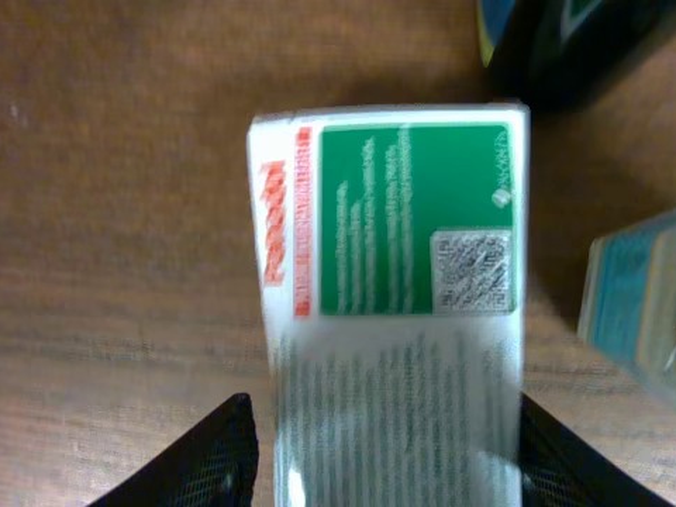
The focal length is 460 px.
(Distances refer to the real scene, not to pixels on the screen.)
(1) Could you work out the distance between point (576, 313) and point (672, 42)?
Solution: 6.7 cm
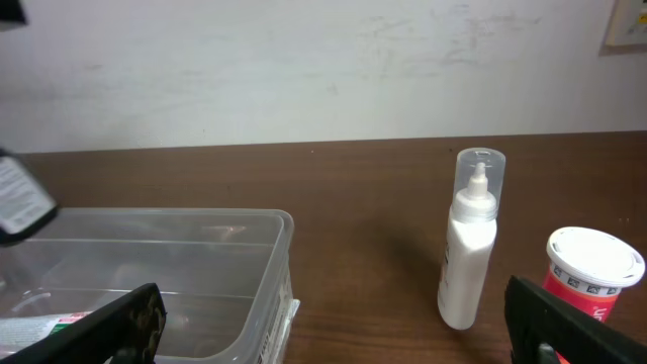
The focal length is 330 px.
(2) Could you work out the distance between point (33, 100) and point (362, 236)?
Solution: 73.9 cm
